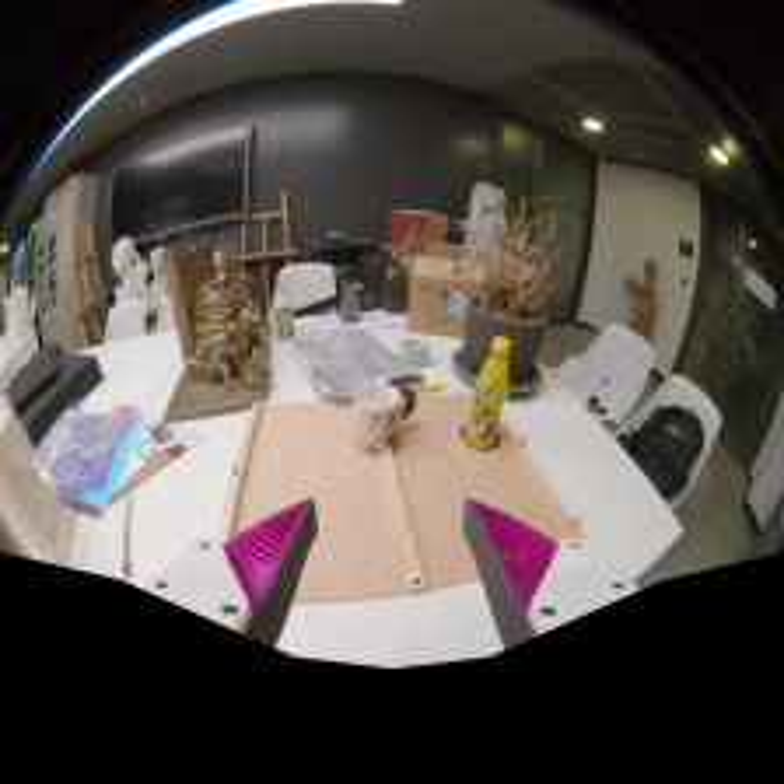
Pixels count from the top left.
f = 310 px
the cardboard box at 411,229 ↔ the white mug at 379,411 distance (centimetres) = 193
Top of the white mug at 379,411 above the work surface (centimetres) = 11
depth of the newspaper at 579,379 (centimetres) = 141
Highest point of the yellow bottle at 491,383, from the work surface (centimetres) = 22
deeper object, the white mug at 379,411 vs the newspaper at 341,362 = newspaper
